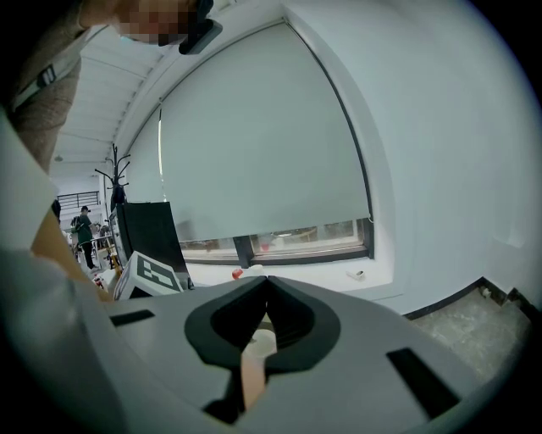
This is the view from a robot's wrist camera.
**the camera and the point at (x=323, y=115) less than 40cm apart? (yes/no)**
no

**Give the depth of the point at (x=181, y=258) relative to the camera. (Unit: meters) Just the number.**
0.841

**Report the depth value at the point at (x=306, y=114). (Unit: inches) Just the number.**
24.1

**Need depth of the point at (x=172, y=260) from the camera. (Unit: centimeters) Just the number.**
76.5

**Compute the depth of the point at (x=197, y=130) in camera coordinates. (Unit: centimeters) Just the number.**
87.0

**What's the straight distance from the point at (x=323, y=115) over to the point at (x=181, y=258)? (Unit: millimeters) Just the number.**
1347

